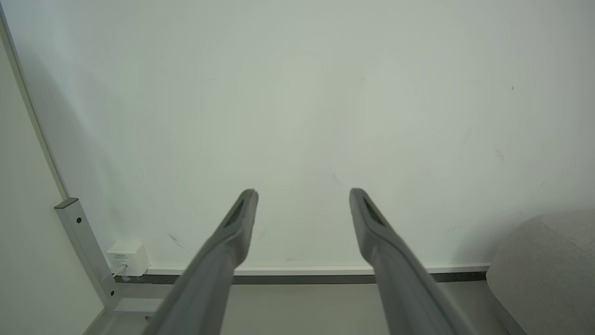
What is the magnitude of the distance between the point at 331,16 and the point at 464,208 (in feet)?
1.977

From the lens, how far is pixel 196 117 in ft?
1.752

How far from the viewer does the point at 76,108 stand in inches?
20.71

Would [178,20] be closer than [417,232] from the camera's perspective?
Yes

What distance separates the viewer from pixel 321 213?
633 millimetres

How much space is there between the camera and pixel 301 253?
68.7 cm

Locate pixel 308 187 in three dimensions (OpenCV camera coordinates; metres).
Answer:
(0.029, 0.024, 0.601)

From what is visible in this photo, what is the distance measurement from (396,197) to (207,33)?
0.597 meters

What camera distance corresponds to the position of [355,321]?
0.613 m

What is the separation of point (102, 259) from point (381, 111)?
0.761 m

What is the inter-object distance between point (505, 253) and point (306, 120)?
0.588 metres

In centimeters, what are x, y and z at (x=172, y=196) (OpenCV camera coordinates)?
(-34.3, 5.0, 61.3)

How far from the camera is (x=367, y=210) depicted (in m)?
0.092

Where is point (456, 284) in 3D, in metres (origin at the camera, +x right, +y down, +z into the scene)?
(0.512, 0.345, 0.712)

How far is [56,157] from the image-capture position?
574 mm

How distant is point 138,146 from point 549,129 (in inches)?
40.71

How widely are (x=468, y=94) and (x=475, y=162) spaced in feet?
0.582

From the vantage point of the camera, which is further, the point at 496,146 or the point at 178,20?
the point at 496,146

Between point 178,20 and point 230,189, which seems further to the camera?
point 230,189

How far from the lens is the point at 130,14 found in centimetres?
45.1

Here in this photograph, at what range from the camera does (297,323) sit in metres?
0.610
